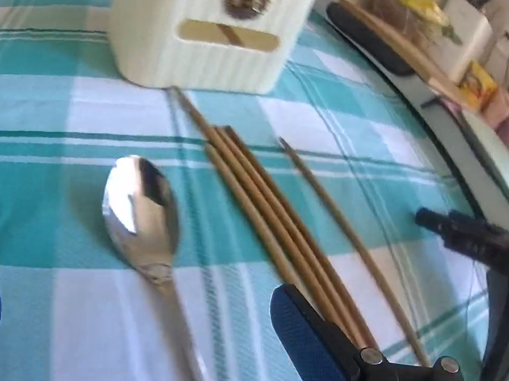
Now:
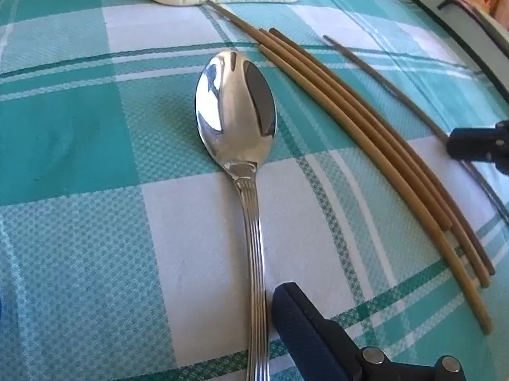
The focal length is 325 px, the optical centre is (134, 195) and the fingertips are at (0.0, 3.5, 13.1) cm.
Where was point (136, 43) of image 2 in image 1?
[92, 125]
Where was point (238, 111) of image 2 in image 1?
[150, 217]
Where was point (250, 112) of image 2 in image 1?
[159, 220]
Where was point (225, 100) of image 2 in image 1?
[138, 206]
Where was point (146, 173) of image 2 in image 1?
[62, 259]
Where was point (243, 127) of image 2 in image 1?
[153, 233]
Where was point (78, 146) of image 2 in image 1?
[15, 221]
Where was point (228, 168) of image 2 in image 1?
[140, 266]
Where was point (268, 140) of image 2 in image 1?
[175, 248]
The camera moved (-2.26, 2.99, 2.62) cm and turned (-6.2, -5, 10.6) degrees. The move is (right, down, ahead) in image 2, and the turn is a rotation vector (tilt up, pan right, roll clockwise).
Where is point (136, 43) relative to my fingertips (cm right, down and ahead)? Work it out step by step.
Match in image 1: (92, 125)
Lens distortion: too large to triangulate
Depth ≈ 19.7 cm
Right of the camera ≈ 0.2 cm
Down from the camera ≈ -9.9 cm
Offset = (right, down, depth) - fingertips = (0.2, -9.9, 19.7) - (0.0, 3.5, 13.1) = (0.2, -13.4, 6.6) cm
Would the fingertips close on that exact spot? no
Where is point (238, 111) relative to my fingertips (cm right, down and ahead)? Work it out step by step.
Match in image 1: (150, 217)
Lens distortion: too large to triangulate
Depth ≈ 14.3 cm
Right of the camera ≈ 4.9 cm
Down from the camera ≈ -3.9 cm
Offset = (right, down, depth) - fingertips = (4.9, -3.9, 14.3) - (0.0, 3.5, 13.1) = (4.9, -7.4, 1.2) cm
Would the fingertips close on that exact spot? no
